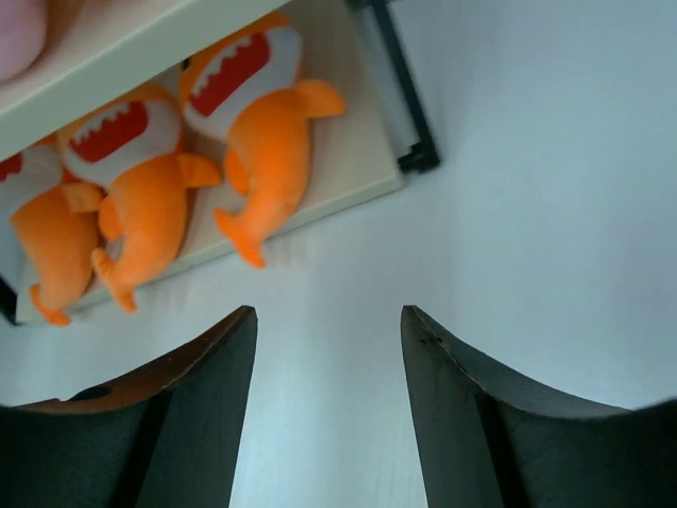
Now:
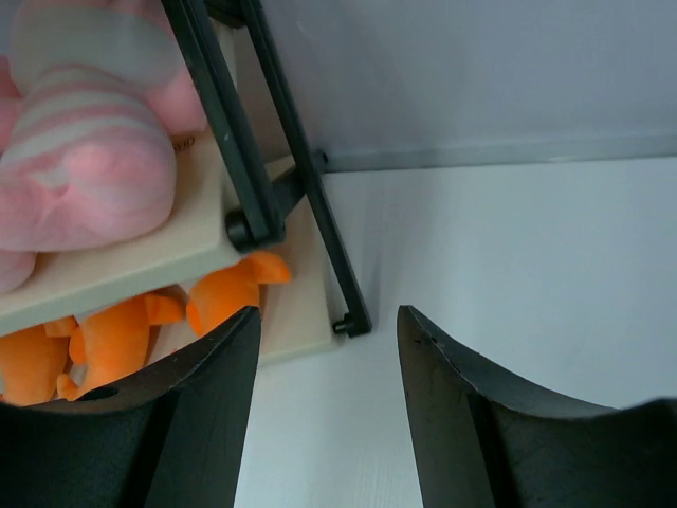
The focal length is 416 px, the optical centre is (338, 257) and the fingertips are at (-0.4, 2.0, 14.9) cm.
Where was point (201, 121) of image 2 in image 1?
out of view
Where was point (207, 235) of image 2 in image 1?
out of view
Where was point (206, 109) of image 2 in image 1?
out of view
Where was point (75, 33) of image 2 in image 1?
out of view
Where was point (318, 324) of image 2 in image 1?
[380, 161]
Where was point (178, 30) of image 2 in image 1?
out of view
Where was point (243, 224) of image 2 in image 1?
out of view
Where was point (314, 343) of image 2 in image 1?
[377, 181]
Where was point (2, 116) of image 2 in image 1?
out of view
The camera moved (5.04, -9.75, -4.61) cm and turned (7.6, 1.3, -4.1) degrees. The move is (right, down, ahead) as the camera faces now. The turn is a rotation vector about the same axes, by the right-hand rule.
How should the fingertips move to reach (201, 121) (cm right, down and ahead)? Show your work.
Same point in image 1: out of view, so can't triangulate
Depth ~ 22.4 cm
Right of the camera = (x - centre x) * depth / focal length = (201 - 338) * 22.4 / 416 = -7.4 cm
Down from the camera = (y - centre y) * depth / focal length = (121 - 257) * 22.4 / 416 = -7.3 cm
From the fingertips = (right, down, depth) - fingertips = (-7.4, -7.3, 22.4) - (-0.4, 2.0, 14.9) = (-7.0, -9.3, 7.5) cm
Is that point where the fingertips would close? no
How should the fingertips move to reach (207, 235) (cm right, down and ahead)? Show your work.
Same point in image 1: out of view, so can't triangulate
Depth ~ 22.0 cm
Right of the camera = (x - centre x) * depth / focal length = (207 - 338) * 22.0 / 416 = -6.9 cm
Down from the camera = (y - centre y) * depth / focal length = (235 - 257) * 22.0 / 416 = -1.2 cm
From the fingertips = (right, down, depth) - fingertips = (-6.9, -1.2, 22.0) - (-0.4, 2.0, 14.9) = (-6.5, -3.2, 7.1) cm
Is that point where the fingertips would close? no
